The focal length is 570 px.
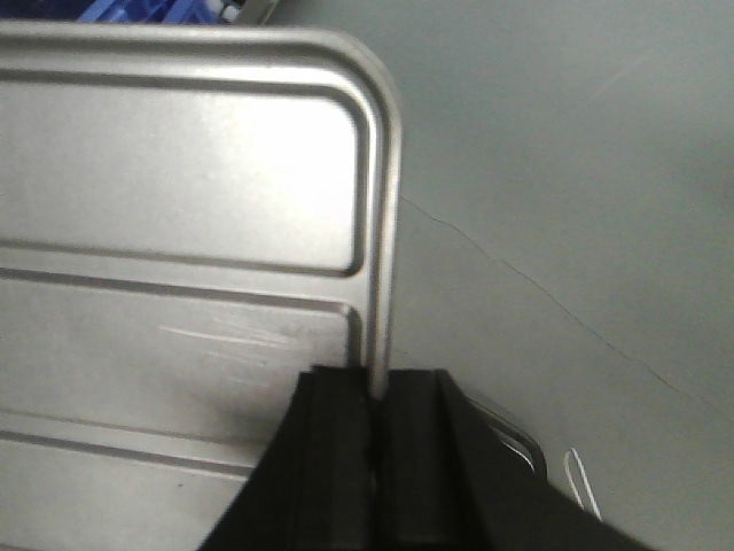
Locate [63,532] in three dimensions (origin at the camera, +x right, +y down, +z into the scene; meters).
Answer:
(-0.076, 0.069, 0.144)

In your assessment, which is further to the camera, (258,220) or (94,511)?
(94,511)

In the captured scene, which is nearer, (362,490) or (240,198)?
(362,490)

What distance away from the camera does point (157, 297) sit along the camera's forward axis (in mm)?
122

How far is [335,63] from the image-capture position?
0.099m

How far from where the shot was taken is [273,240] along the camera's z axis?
4.45 inches

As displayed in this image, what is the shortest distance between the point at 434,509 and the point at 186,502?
80 mm

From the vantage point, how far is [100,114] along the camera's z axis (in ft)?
0.363

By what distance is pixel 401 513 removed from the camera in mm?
77

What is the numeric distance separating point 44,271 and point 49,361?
0.072ft

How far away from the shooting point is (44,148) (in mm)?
114

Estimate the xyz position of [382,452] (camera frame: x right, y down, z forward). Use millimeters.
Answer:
(3, 30, 89)

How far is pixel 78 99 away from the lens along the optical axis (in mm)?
110

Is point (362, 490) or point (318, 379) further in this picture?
point (318, 379)

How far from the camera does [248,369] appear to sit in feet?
0.410

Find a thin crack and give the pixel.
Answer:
(546, 293)

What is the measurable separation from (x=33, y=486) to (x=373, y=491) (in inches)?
4.04

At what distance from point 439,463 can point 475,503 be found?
17 millimetres
